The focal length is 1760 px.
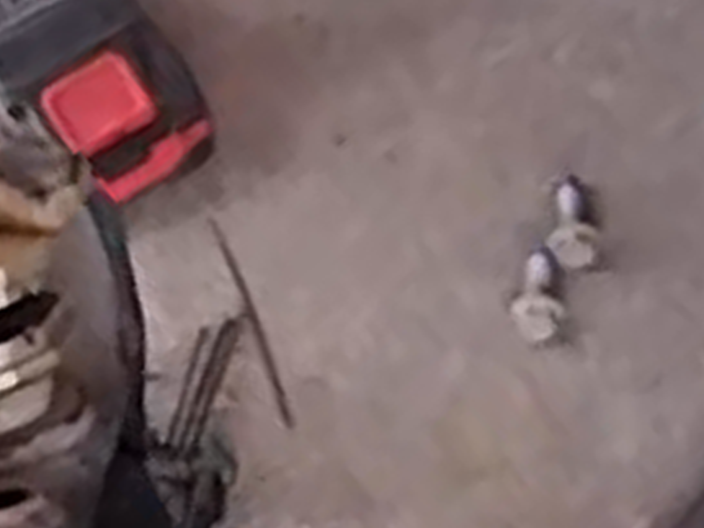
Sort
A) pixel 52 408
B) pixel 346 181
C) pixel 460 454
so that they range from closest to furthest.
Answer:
pixel 52 408, pixel 460 454, pixel 346 181

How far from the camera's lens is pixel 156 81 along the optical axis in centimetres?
64.4

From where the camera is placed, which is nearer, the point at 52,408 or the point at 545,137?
the point at 52,408

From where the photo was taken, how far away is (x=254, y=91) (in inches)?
27.60

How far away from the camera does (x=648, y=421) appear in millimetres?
611

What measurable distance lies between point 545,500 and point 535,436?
23 mm

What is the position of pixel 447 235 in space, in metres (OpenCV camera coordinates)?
(0.036, -0.011, 0.656)

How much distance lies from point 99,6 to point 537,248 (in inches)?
7.10

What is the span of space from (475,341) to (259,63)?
156 millimetres

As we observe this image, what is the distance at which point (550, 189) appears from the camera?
0.661 m

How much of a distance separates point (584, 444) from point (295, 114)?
0.180m

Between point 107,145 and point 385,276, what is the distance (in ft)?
0.368

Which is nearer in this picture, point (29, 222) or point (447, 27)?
point (29, 222)

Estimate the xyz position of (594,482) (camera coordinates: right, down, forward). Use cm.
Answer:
(8.3, 7.5, 60.5)

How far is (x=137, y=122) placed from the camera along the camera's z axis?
0.640 metres

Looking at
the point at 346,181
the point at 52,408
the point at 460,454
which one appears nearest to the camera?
the point at 52,408

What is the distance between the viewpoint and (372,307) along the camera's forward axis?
64.5 cm

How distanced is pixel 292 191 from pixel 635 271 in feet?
0.441

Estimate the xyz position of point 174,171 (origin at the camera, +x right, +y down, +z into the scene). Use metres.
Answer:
(-0.067, -0.035, 0.671)

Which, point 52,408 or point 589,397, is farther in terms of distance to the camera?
point 589,397

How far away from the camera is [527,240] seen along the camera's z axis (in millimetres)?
650

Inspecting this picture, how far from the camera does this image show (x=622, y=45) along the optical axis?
690 mm

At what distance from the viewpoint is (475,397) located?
2.043 ft
